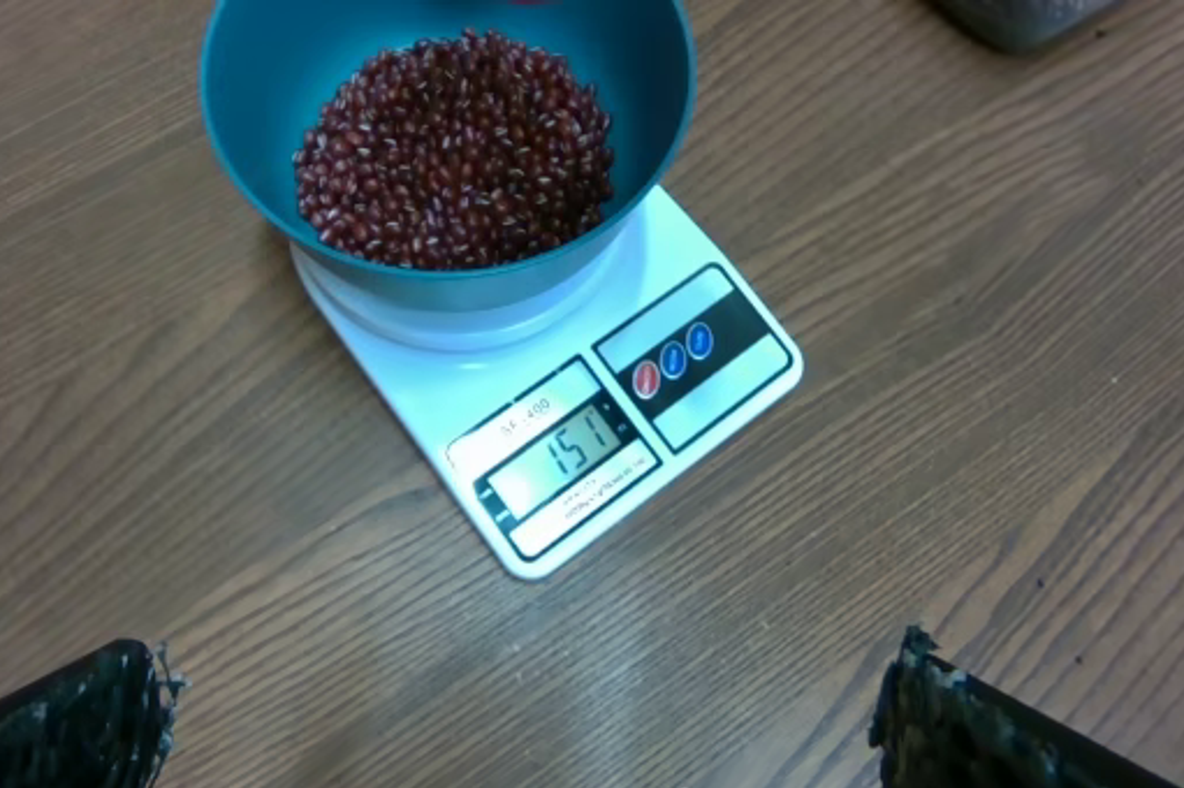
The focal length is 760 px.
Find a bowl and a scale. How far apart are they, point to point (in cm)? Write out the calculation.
Bowl: pixel (286, 49), depth ≈ 28.7 cm
Scale: pixel (564, 395), depth ≈ 30.3 cm
Gap in the image plane ≈ 17.0 cm
Depth gap = 30.3 - 28.7 = 1.6 cm
Straight-line distance = √(gap in the image plane² + depth gap²) = √(17.0² + 1.6²) = 17.1 cm
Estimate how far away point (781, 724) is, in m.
0.28
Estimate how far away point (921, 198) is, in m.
0.36
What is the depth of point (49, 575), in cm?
29.7
